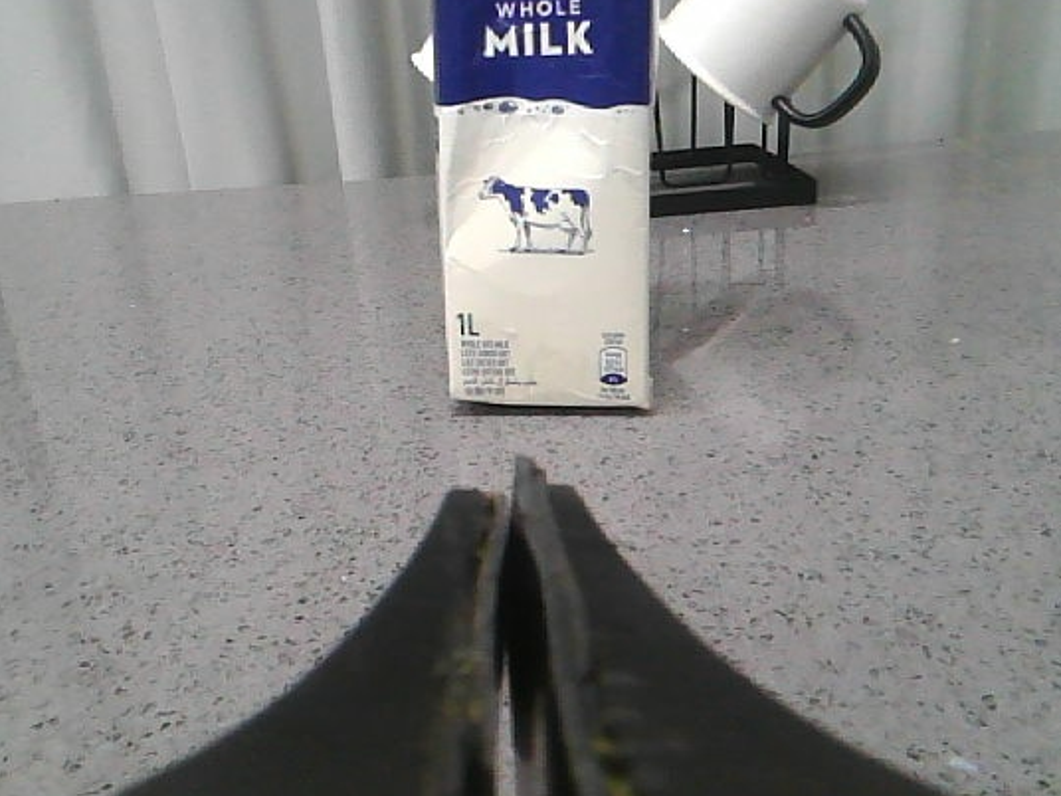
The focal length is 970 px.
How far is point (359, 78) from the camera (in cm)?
74.2
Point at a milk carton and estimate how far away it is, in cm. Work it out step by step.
Location: (545, 155)
Endpoints: (438, 148), (650, 152)
Span in the image = sqrt((650 - 438)^2 + (152 - 148)^2) = 212 px
Physical span: about 7.1 cm
Depth = focal length * physical span / span in the image = 970 * 7.1 / 212 = 32.5 cm
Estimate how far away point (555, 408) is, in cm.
36.5
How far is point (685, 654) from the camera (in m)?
0.07
